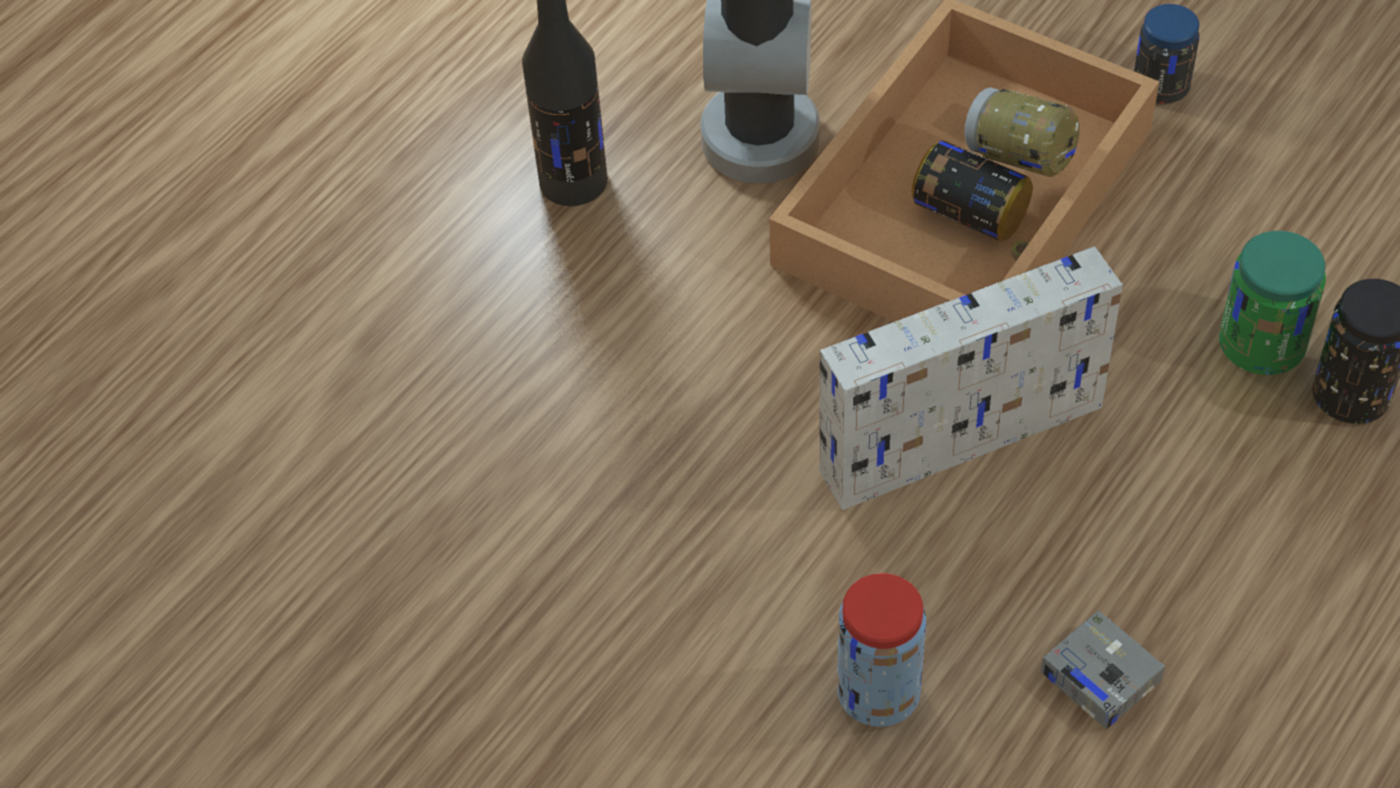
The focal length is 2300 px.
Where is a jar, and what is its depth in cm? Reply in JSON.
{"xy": [1022, 131], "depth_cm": 237.7}
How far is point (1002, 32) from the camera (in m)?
2.54
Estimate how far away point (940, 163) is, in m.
2.42
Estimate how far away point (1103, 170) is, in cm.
243.5
